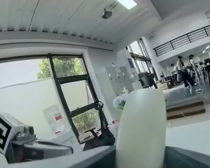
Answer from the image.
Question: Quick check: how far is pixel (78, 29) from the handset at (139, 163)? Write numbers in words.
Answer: Two hundred ninety-one centimetres

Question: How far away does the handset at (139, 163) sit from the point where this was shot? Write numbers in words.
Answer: Six centimetres

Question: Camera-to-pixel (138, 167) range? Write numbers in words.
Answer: Six centimetres

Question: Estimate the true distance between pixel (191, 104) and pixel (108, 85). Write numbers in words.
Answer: Two hundred twenty-one centimetres

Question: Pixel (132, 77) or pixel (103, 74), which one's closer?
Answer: Pixel (103, 74)

